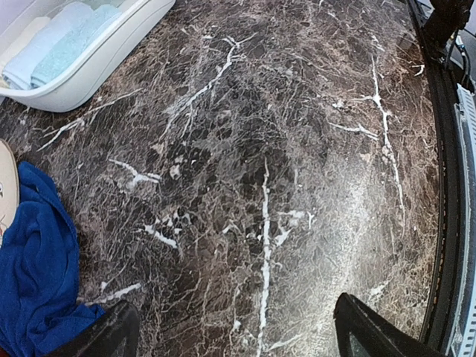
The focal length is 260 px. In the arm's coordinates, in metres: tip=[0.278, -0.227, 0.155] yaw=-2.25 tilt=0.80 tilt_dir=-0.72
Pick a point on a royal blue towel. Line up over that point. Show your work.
Royal blue towel: pixel (37, 274)
Going straight down, the gripper lands at: (231, 292)
Offset right in the picture ≈ -0.211 m
Offset up in the picture ≈ 0.000 m
Picture right, in the arm's axes = (cos(yaw), sin(yaw)) = (cos(-2.25), sin(-2.25)) = (-0.628, -0.778)
Picture up, in the arm's axes = (-sin(yaw), cos(yaw)) = (0.778, -0.628)
Move = offset right × picture right + offset up × picture up = -0.211 × (-0.628, -0.778) + 0.000 × (0.778, -0.628) = (0.133, 0.164) m
Goal = tip + move = (0.278, -0.227) + (0.133, 0.164) = (0.411, -0.063) m
Length of the move = √(0.133² + 0.164²) = 0.211 m
Lined up before moving (within 0.02 m)? 0.211 ≥ 0.02, so no
